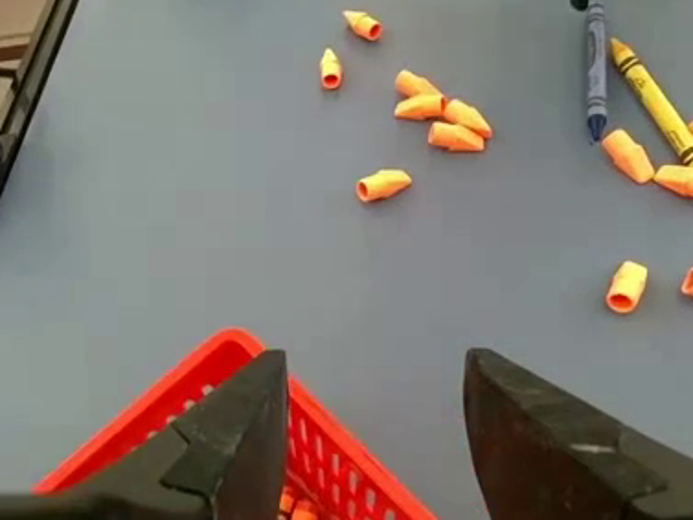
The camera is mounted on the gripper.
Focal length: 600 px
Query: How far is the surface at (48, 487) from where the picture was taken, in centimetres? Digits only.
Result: 16.0
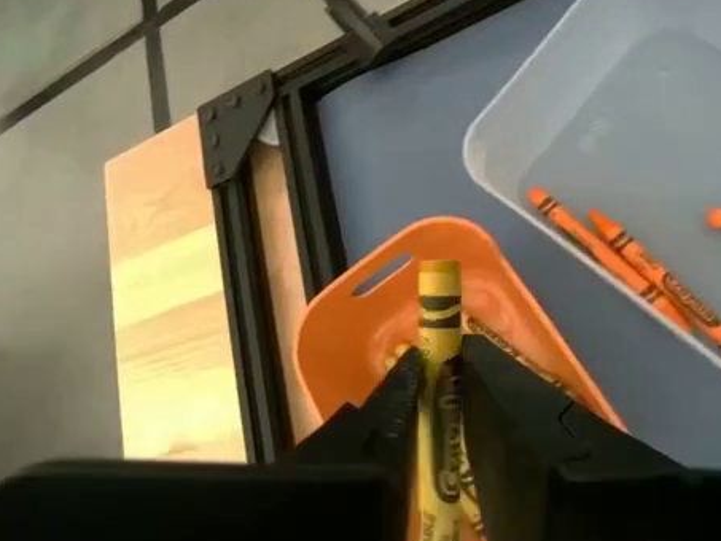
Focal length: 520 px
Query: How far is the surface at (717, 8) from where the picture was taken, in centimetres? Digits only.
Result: 23.1
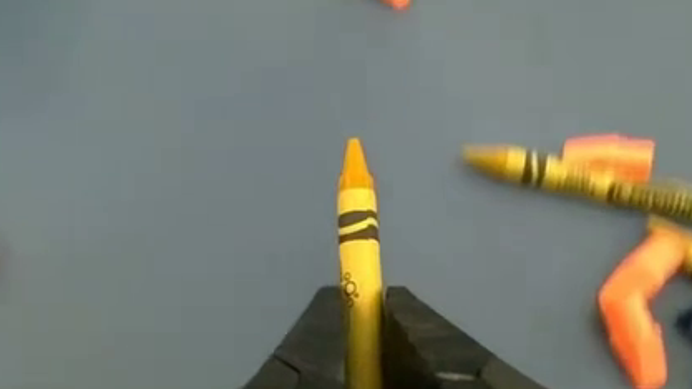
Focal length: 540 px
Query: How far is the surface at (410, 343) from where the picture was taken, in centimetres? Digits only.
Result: 8.0
